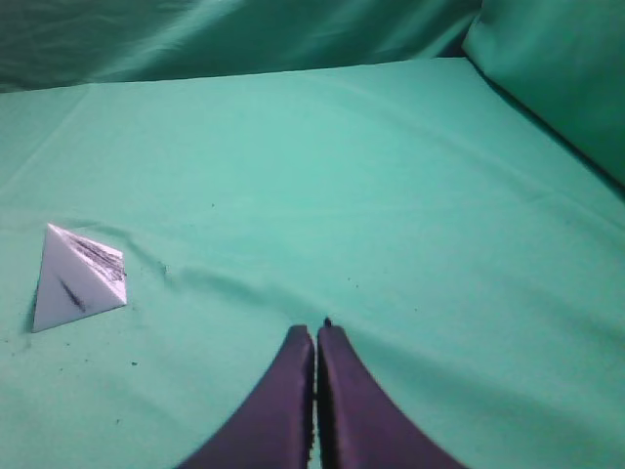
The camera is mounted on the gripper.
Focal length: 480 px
How far does the camera sit from the spot at (186, 109), in centimeters?
=> 59.9
I'd like the distance from the camera to the streaked white square pyramid located at (79, 277). Report lengths in centimeters.
=> 32.3
Which sits closer to the camera, the spot at (463, 307) or the spot at (265, 190), in this frame?
=> spot at (463, 307)
Where along the depth axis is the spot at (11, 295), counting from the camera, in centimeters?
=> 35.0
From the streaked white square pyramid located at (79, 277), how far is the spot at (557, 257), in centimeters?
=> 33.4
Find the distance between the spot at (557, 257) and the camera. Report lengths in centimeters.
=> 34.9
how far away is the spot at (381, 294) from the camera in this shot
Report lengths in centimeters.
=> 33.0
